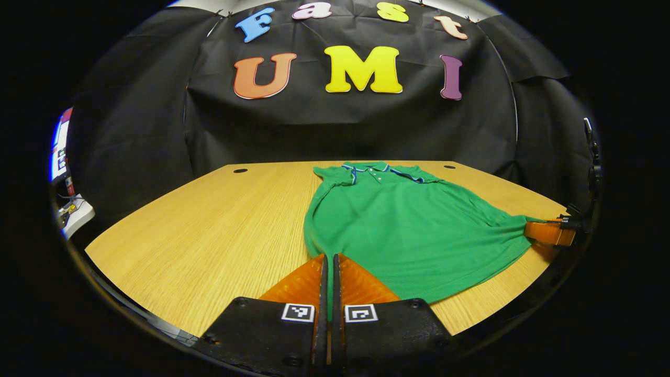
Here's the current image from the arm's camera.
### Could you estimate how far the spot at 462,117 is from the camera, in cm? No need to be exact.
58 cm

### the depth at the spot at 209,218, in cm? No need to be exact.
27 cm

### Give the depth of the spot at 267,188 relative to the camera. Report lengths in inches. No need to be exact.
16 in

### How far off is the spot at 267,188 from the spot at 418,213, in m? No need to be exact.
0.35 m

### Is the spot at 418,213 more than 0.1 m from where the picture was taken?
Yes

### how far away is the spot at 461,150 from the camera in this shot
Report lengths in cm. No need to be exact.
65 cm

